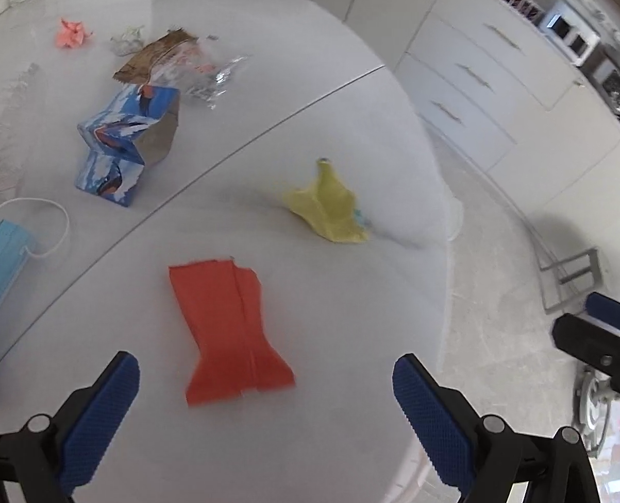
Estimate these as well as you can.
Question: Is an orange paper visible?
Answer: Yep

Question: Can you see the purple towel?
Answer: Nope

